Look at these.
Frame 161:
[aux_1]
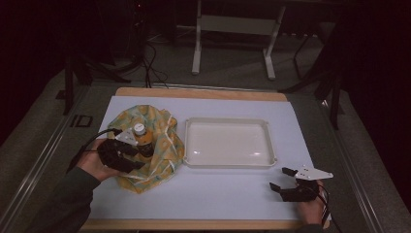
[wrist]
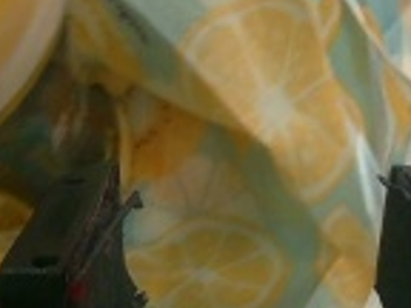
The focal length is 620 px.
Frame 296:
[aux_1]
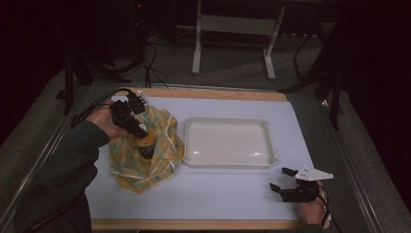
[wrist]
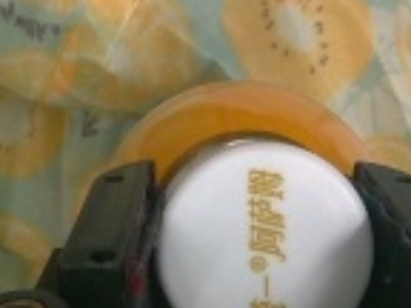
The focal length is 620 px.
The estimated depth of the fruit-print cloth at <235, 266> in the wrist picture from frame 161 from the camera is 17.2cm.
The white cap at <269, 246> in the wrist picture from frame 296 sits 9.2cm from the camera.
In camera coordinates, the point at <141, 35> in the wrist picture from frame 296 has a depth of 19.0cm.
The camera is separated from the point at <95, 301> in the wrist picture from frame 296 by 7.6cm.
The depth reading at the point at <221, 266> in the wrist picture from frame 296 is 9.2cm.
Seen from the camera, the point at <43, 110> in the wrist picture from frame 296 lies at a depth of 23.9cm.
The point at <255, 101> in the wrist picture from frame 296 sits 11.6cm from the camera.
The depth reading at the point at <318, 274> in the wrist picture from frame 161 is 16.0cm.
